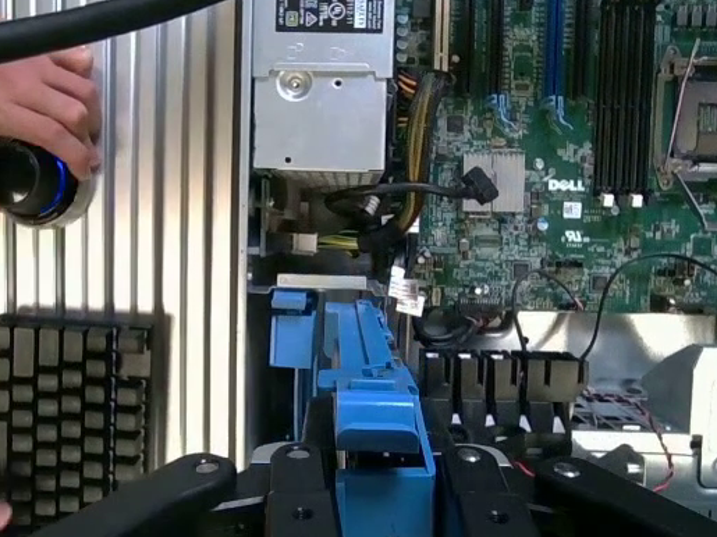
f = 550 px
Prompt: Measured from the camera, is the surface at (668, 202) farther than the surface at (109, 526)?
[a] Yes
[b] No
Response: a

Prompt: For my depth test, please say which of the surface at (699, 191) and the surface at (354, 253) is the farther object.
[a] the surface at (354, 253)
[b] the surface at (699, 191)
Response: b

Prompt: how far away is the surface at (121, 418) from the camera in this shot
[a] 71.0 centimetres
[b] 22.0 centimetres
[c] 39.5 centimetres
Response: c

